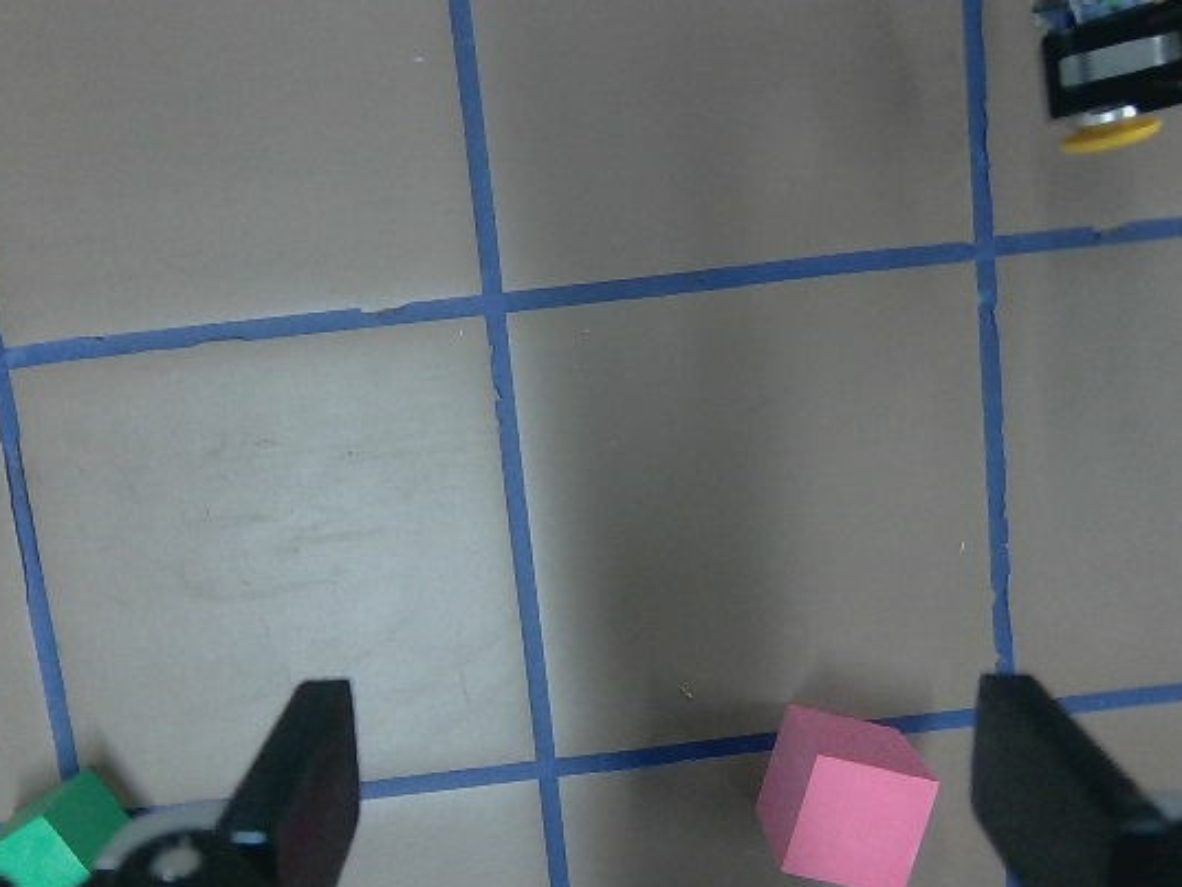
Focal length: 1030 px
Q: Ignore everything else; how wide is the pink cube seen at (848, 793) (millimeters)? Number only.
A: 78
Q: Find the distance between the pink cube seen at (848, 793) and the camera. [millimeters] Number only.
A: 473
